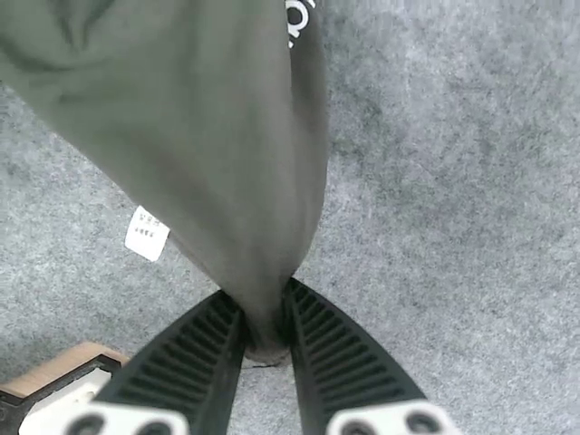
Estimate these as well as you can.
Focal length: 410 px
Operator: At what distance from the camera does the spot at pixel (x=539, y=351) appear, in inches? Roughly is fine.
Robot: About 11 inches.
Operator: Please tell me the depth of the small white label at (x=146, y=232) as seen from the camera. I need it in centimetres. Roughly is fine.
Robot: About 23 centimetres.
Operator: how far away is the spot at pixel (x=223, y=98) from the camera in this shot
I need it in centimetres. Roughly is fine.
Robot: About 15 centimetres.
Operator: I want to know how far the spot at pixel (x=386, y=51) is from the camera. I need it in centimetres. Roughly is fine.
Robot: About 22 centimetres.
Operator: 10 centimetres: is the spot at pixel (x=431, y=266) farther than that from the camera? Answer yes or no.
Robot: Yes.
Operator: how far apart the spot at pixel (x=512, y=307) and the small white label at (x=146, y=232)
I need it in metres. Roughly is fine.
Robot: About 0.24 metres.
